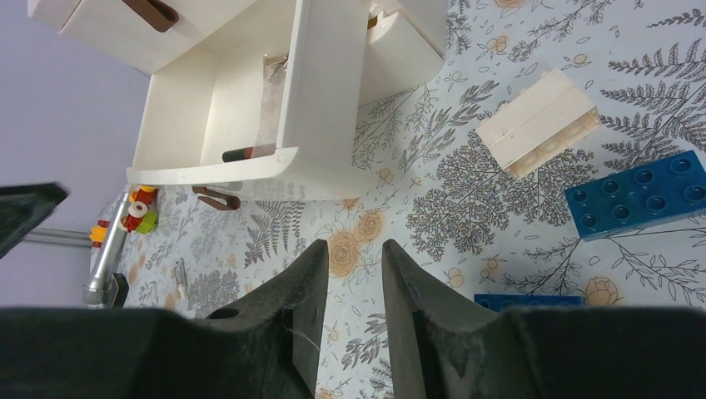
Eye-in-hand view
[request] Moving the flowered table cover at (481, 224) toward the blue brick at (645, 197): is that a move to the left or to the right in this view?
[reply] right
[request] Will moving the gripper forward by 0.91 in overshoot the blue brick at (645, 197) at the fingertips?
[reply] Nope
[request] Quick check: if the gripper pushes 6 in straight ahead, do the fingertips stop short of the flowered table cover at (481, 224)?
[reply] Nope
